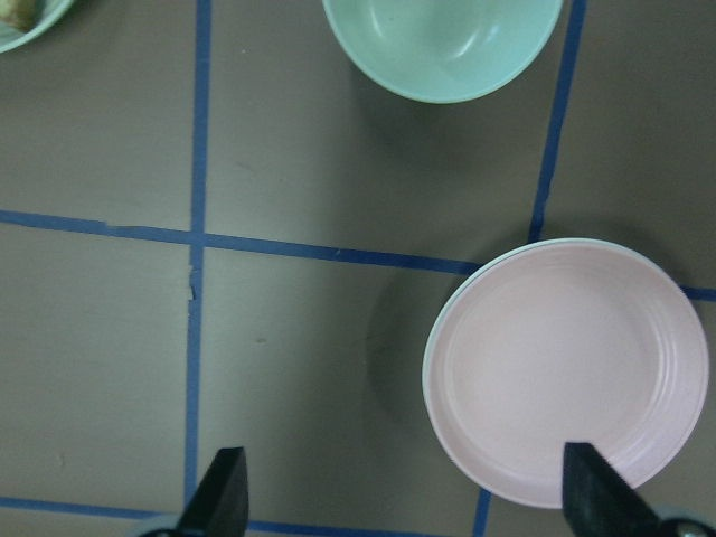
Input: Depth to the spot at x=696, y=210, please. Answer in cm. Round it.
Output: 39 cm
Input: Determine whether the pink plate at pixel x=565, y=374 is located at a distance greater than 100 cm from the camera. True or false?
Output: false
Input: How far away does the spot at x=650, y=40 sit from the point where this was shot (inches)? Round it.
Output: 14 in
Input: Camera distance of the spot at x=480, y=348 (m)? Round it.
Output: 0.40 m
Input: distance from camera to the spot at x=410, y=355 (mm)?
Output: 417 mm
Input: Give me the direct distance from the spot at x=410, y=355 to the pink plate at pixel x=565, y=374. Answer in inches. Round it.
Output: 5 in
